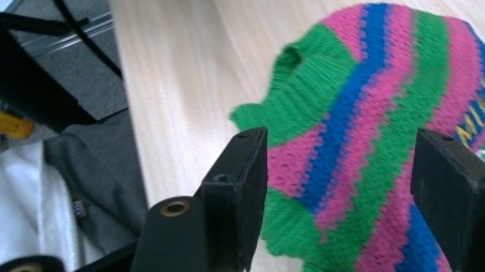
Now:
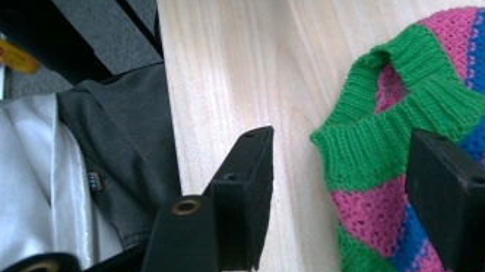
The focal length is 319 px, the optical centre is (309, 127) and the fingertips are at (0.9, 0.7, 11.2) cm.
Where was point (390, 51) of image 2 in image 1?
[297, 47]
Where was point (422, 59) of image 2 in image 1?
[324, 49]
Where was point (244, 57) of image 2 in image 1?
[191, 74]
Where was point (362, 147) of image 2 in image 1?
[268, 118]
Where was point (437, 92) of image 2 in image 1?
[316, 66]
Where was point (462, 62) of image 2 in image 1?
[356, 47]
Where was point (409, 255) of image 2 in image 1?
[316, 196]
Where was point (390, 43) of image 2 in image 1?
[297, 41]
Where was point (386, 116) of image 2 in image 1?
[282, 90]
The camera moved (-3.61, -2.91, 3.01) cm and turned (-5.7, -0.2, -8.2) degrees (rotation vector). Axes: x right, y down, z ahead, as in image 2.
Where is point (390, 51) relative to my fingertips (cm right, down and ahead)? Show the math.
Match in image 1: (297, 47)
Lens distortion: small
Corrected for the turn = (297, 47) rotated by (5.7, 0.2, 8.2) degrees = (312, 12)
Parallax in x = 312 − 390 = -78 px
Pixels from centre = 312 − 309 = 3 px
Depth = (focal length × move right − pixels from centre × move ahead) / parallax = (319 × (-3.61) − 3 × 3.01) / (-78) = (-1151.59 − 9.03) / (-78) = -1160.62 / (-78) = 14.9 cm
Right of the camera = (x − centre x) × depth / focal length = (390 − 309) × 14.9 / 319 = 3.8 cm
Down from the camera = (y − centre y) × depth / focal length = (51 − 127) × 14.9 / 319 = -3.5 cm
Offset = (right, down, depth) − fingertips = (3.8, -3.5, 14.9) − (0.9, 0.7, 11.2) = (2.9, -4.2, 3.7) cm
Between the fingers? no
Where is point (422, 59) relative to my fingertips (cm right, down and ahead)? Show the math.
Match in image 1: (324, 49)
Lens distortion: small
Corrected for the turn = (324, 49) rotated by (5.7, 0.2, 8.2) degrees = (339, 18)
Parallax in x = 339 − 422 = -83 px
Pixels from centre = 339 − 309 = 30 px
Depth = (focal length × move right − pixels from centre × move ahead) / parallax = (319 × (-3.61) − 30 × 3.01) / (-83) = (-1151.59 − 90.3) / (-83) = -1241.89 / (-83) = 15.0 cm
Right of the camera = (x − centre x) × depth / focal length = (422 − 309) × 15.0 / 319 = 5.3 cm
Down from the camera = (y − centre y) × depth / focal length = (59 − 127) × 15.0 / 319 = -3.2 cm
Offset = (right, down, depth) − fingertips = (5.3, -3.2, 15.0) − (0.9, 0.7, 11.2) = (4.4, -3.9, 3.8) cm
Between the fingers? no
